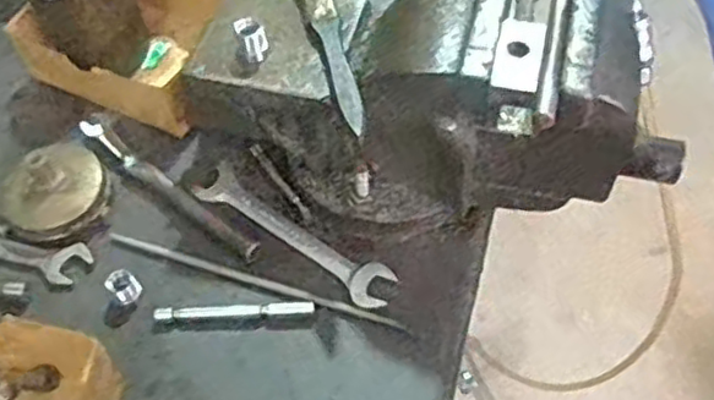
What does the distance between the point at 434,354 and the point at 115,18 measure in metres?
0.35

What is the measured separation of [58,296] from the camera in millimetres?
546

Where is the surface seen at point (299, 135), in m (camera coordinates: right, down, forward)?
(-0.039, -0.044, 0.536)

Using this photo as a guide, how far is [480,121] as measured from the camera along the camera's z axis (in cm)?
50.5

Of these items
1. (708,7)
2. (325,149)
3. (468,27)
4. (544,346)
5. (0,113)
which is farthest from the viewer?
(544,346)

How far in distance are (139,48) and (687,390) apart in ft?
2.82

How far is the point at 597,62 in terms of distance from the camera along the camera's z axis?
0.45 m

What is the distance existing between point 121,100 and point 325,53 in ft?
0.64

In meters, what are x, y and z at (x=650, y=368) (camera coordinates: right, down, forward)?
(0.407, 0.234, 1.089)

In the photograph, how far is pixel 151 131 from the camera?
0.62 m

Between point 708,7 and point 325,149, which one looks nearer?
point 708,7

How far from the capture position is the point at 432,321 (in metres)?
0.53

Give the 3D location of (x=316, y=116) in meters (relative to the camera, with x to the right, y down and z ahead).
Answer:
(-0.027, -0.055, 0.520)

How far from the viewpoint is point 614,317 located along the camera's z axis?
1.14 meters

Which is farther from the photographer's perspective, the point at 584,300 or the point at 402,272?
the point at 584,300

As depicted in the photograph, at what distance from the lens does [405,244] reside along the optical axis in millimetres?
555

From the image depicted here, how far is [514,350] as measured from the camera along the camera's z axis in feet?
3.76

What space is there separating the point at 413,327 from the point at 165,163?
0.23 m

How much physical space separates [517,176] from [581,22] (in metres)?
0.12

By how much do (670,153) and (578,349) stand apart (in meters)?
0.68

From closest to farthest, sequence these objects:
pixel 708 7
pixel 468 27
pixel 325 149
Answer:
pixel 708 7
pixel 468 27
pixel 325 149

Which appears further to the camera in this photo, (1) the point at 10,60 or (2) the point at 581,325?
(2) the point at 581,325

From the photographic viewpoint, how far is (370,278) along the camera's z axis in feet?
1.77
